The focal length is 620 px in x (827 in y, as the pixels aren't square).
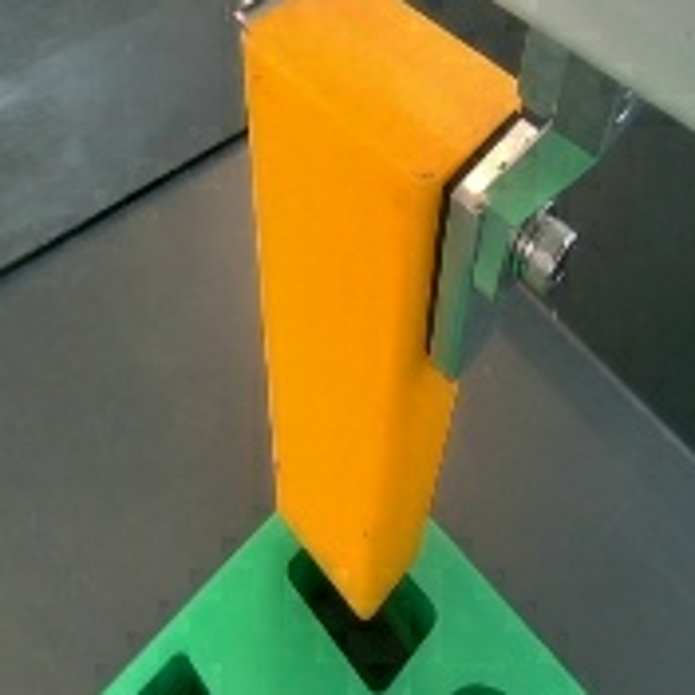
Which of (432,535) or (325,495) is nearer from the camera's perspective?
(325,495)

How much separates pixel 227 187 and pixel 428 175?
0.343 metres

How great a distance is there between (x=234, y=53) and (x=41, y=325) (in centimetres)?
20.6

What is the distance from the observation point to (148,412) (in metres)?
0.337

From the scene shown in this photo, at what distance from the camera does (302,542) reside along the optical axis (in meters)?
0.223

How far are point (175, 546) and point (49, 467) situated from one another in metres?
0.080

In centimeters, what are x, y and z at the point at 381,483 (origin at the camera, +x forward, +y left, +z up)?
(16.5, -0.9, -2.8)

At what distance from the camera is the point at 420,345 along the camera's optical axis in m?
0.138

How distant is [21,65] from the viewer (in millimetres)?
397

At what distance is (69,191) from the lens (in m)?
0.407

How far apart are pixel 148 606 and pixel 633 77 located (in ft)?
0.883

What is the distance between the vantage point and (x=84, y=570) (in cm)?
29.1

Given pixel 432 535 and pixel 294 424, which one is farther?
pixel 432 535

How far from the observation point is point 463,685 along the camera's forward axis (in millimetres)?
219

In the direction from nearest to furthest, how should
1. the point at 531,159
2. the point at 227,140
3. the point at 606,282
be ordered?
the point at 531,159
the point at 606,282
the point at 227,140

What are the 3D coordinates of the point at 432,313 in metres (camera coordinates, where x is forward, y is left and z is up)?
(0.132, -0.018, 0.005)

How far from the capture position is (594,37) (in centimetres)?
7.7

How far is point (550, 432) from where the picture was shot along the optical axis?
334 mm

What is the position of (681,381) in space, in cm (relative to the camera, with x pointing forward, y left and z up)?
(32.3, -17.4, -1.3)

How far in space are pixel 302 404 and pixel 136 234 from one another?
275 mm

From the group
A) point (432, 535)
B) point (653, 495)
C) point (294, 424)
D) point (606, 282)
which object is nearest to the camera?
point (294, 424)

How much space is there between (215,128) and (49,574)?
0.864ft
